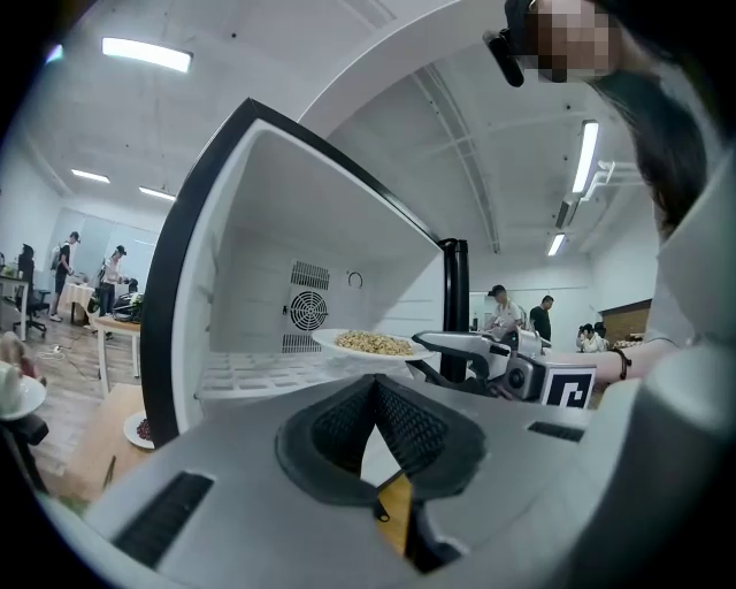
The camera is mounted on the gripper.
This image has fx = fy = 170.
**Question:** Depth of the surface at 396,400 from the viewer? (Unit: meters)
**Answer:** 0.083 m

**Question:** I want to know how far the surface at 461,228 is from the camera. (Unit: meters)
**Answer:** 3.637 m

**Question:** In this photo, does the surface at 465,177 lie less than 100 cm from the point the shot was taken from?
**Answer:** no

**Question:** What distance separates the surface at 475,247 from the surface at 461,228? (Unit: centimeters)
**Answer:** 117.3 cm

